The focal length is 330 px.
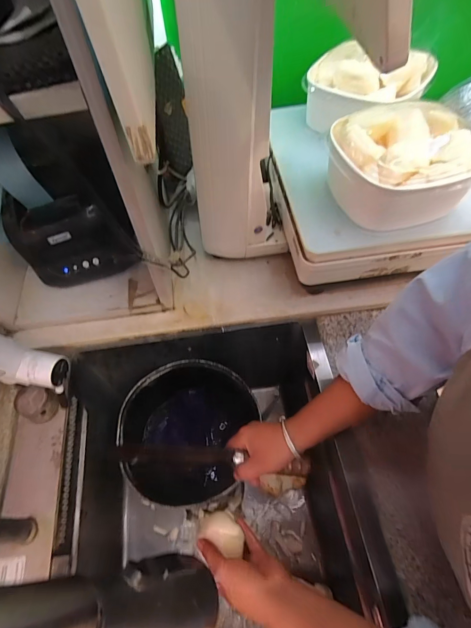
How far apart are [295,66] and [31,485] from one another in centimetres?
72.5

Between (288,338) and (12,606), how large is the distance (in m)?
0.646

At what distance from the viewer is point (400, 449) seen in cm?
40.1

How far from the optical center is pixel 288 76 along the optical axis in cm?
59.5

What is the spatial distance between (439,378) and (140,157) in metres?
0.341

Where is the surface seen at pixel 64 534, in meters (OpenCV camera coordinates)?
(-0.208, 0.269, 0.365)

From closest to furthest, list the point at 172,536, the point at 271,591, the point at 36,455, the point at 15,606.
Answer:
the point at 15,606
the point at 271,591
the point at 36,455
the point at 172,536

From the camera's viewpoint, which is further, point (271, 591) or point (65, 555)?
point (65, 555)

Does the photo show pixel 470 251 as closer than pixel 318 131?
Yes

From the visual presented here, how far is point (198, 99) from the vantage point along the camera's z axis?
37.2cm

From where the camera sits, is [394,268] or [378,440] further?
[394,268]

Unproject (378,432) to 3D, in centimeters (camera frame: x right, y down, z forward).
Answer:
(17.5, 15.0, 40.8)

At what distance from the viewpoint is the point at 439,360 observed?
13.12 inches

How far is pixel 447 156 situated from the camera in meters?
0.393

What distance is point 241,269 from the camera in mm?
558

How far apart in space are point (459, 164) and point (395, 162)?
0.066m

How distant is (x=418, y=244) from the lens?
0.441 metres

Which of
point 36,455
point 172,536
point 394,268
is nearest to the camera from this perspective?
point 36,455

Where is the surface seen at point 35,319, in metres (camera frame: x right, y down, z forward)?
(-0.313, 0.012, 0.499)

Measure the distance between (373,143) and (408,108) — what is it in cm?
7.6

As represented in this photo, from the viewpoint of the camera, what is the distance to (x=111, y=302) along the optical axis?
0.509 meters

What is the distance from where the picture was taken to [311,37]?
0.533 m

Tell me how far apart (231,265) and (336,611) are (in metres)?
0.459
